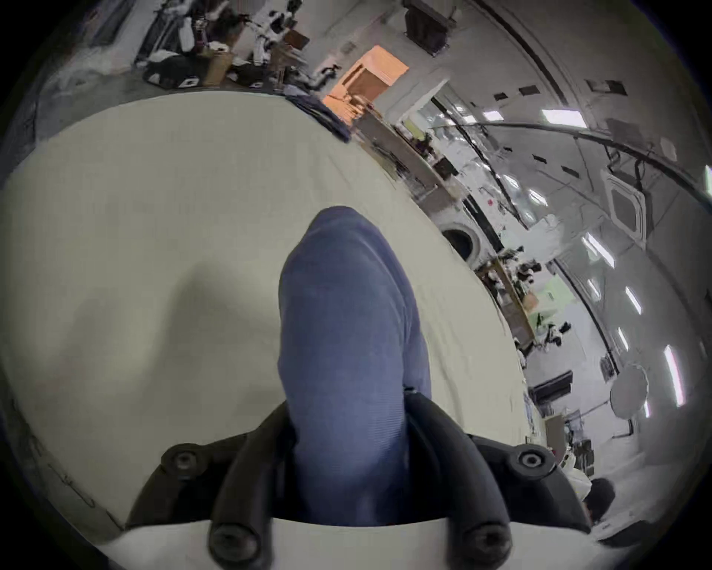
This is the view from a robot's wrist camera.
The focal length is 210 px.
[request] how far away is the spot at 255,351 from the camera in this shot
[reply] 14.5 cm
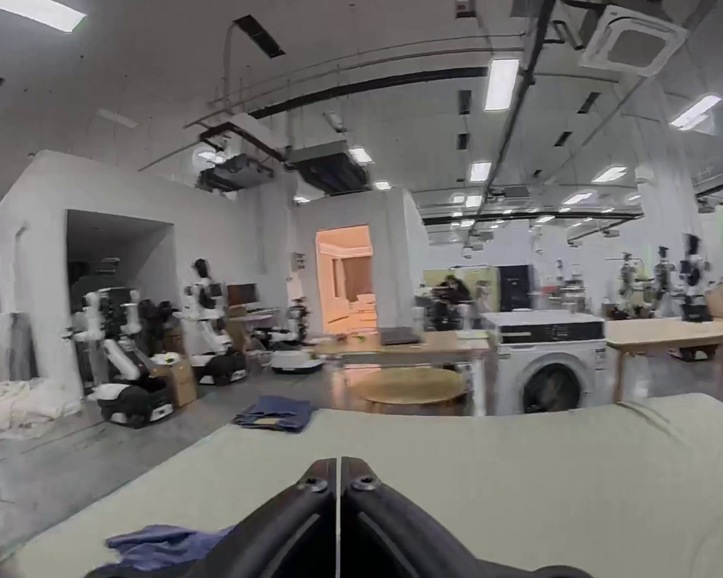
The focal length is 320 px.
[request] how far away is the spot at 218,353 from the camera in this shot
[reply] 354.5 cm
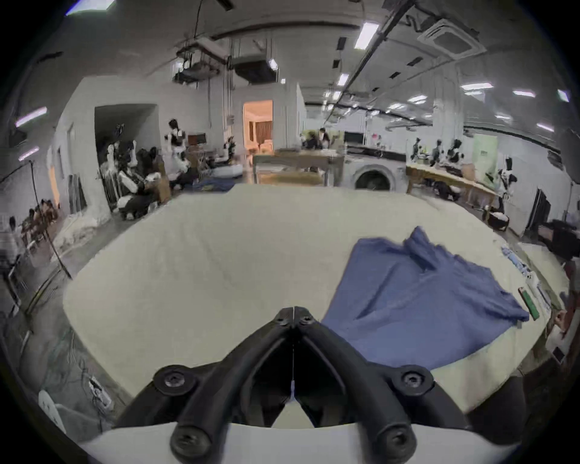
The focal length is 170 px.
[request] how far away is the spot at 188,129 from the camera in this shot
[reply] 405.7 cm
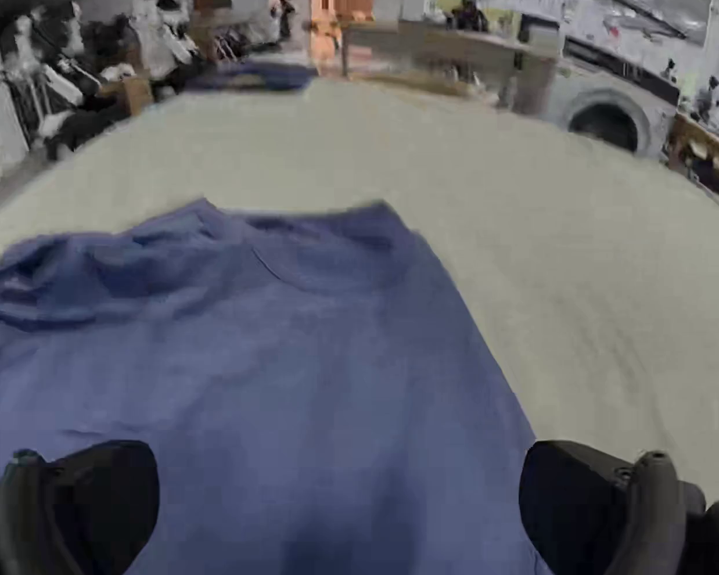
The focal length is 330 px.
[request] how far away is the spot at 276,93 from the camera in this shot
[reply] 60.8 cm
